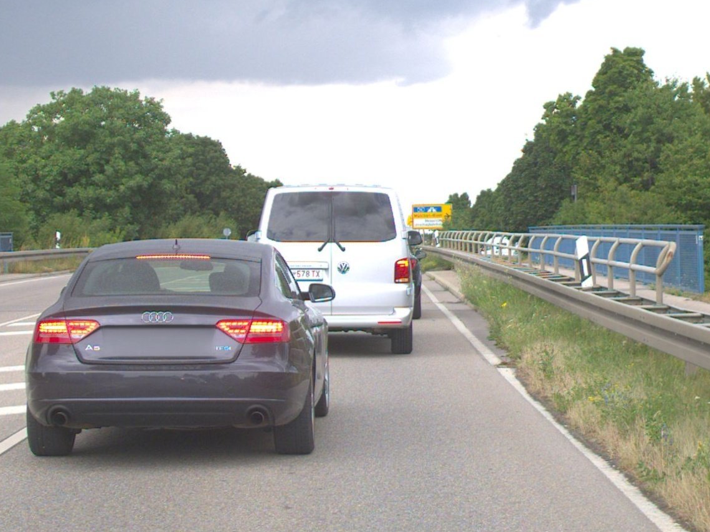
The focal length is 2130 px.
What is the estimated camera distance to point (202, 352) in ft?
42.5

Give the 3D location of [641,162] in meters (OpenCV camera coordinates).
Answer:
(9.76, -3.49, 72.51)

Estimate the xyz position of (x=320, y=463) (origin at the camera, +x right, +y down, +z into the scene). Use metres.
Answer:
(-0.22, 1.23, 13.33)

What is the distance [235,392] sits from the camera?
1278 cm

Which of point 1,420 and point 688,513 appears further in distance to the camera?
point 1,420

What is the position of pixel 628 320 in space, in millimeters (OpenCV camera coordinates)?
(2608, 516, 20273)

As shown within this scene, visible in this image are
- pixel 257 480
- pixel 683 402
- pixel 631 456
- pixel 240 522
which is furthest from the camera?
pixel 683 402

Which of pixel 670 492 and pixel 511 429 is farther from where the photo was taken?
pixel 511 429

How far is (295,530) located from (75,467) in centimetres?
318

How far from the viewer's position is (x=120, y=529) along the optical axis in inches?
415

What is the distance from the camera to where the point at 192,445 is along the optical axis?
13.5 meters

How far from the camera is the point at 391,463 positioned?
1336 centimetres

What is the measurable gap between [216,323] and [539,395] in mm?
6414

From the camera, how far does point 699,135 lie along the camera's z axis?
71.3m

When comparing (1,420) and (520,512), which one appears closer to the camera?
(520,512)

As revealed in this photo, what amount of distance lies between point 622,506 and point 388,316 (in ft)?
41.6

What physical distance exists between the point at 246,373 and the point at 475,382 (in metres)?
7.66

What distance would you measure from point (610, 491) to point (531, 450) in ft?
7.40

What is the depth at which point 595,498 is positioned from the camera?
11638 mm

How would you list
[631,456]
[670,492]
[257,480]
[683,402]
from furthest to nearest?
[683,402]
[631,456]
[257,480]
[670,492]

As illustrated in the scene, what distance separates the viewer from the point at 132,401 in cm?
1280

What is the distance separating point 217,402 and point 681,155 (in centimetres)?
5843

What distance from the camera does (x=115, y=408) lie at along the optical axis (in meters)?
12.9
